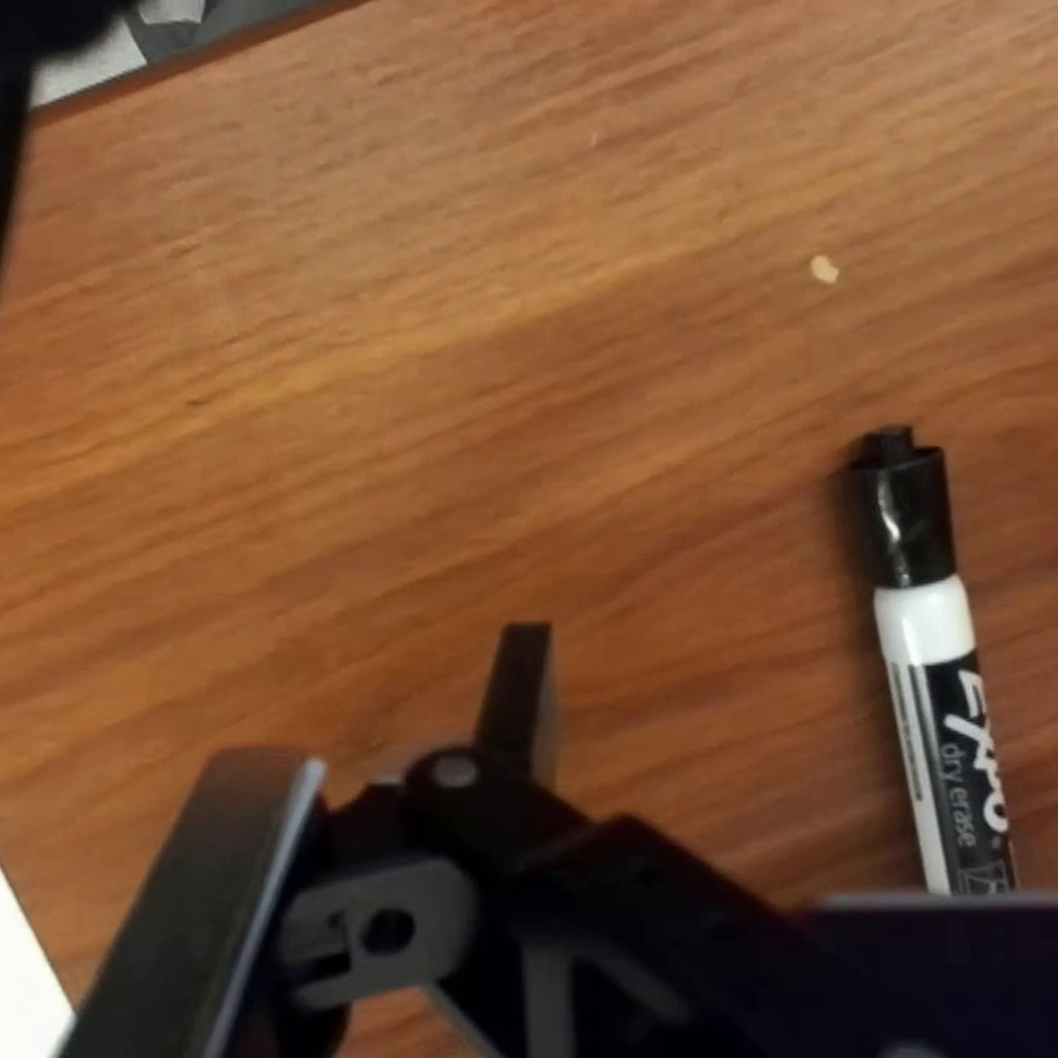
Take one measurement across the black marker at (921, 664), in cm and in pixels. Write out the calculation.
Real span ≈ 1.6 cm
Endpoints: (884, 671), (977, 655)
Span in pixels = √((977 − 884)² + (671 − 655)²) = 94 px
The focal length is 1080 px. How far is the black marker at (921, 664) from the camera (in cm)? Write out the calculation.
Distance = focal length × real span / span in pixels = 1080 × 1.6 / 94 = 18.4 cm
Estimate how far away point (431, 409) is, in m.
0.198
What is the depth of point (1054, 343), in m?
0.202
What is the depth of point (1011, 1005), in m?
0.081
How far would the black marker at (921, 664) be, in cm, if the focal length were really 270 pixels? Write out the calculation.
Distance = focal length × real span / span in pixels = 270 × 1.6 / 94 = 4.6 cm
